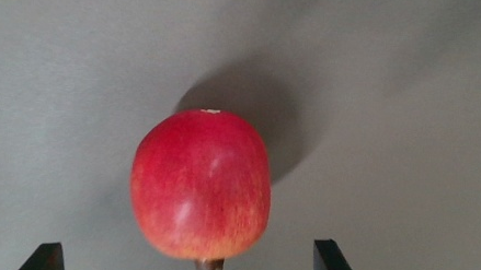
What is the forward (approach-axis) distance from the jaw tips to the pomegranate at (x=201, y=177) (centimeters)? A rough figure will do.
3 centimeters
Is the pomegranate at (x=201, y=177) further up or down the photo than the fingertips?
up
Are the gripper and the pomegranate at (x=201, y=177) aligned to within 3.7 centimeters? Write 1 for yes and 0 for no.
1
